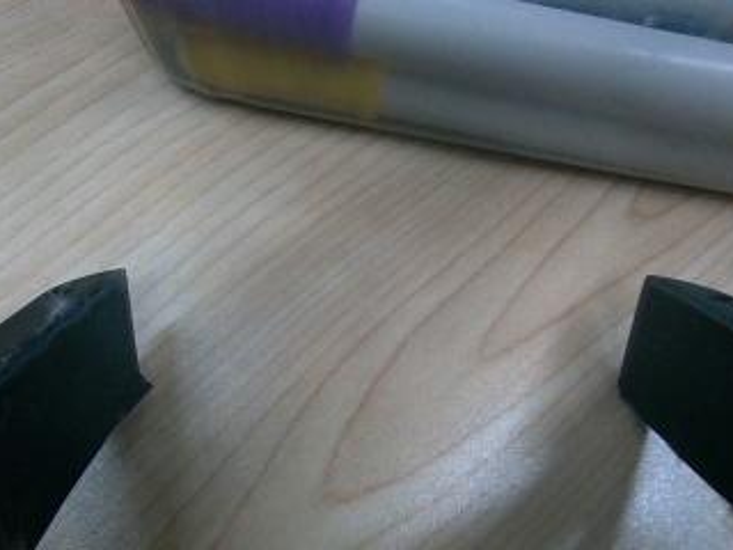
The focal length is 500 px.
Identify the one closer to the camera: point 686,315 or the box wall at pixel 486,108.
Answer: Going with point 686,315.
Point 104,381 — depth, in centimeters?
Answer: Estimated at 7.3 centimeters.
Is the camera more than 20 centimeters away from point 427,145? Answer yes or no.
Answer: no
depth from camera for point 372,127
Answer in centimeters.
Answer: 12.1 centimeters or so.
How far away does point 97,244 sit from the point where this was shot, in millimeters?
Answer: The camera is 105 millimeters from point 97,244.
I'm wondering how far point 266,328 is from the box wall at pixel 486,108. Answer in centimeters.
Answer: Best guess: 6.6 centimeters.
